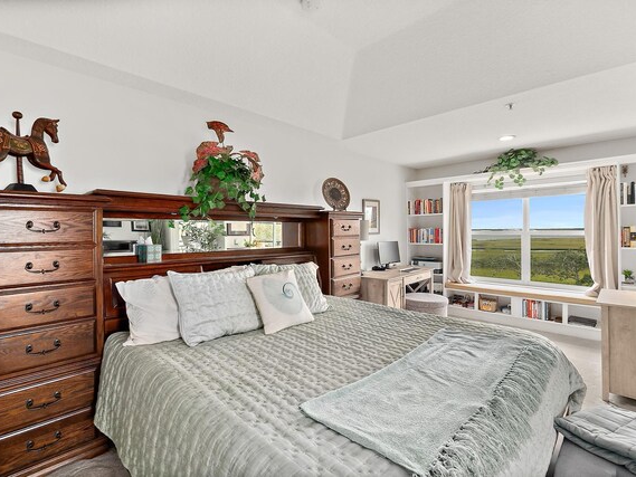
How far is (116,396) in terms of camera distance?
1.61 meters

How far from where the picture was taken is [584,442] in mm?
1289

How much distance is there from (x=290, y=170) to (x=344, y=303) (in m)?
1.52

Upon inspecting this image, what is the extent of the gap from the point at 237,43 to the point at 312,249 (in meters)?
1.92

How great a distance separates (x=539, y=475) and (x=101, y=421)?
2051 millimetres

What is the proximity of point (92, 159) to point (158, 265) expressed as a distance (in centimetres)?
82

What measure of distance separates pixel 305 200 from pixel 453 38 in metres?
1.92

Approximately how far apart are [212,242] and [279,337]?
1.12m

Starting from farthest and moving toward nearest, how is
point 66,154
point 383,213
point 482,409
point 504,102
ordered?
1. point 383,213
2. point 504,102
3. point 66,154
4. point 482,409

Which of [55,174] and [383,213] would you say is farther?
[383,213]

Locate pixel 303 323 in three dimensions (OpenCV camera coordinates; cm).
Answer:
(-10, 57, 216)

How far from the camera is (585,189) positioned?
409 centimetres

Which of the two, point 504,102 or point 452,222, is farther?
point 452,222

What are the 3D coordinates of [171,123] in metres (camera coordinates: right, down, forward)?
(-1.14, -0.89, 2.47)

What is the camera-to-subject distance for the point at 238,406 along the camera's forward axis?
1122mm

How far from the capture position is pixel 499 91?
2514 mm

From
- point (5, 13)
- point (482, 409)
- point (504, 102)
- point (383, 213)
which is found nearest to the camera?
point (482, 409)

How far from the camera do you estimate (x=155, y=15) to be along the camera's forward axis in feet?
6.35

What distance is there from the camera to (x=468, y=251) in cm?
493

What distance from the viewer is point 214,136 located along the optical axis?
107 inches

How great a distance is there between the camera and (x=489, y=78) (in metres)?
2.50

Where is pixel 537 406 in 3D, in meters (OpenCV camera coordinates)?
(0.85, 0.65, 1.28)
